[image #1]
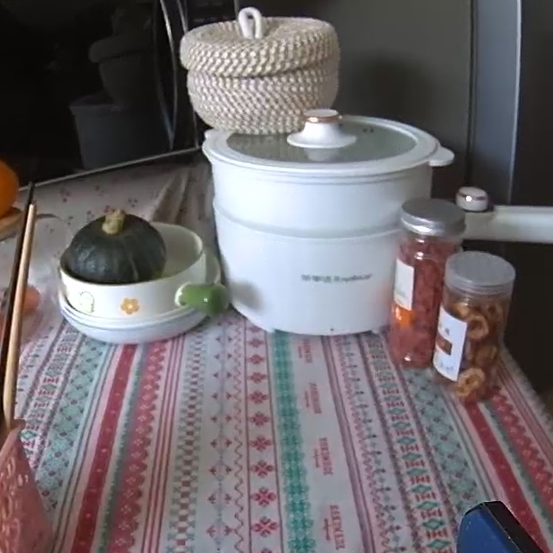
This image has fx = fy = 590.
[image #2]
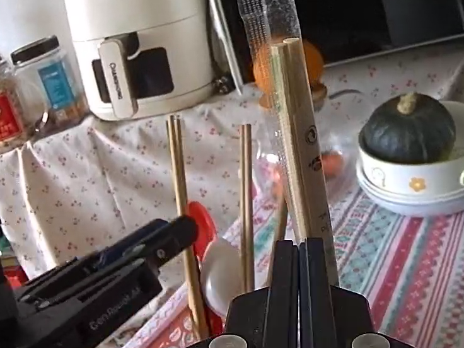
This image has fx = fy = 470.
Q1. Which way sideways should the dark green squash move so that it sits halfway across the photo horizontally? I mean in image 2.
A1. Left

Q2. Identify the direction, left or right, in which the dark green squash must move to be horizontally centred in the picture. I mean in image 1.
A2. Right

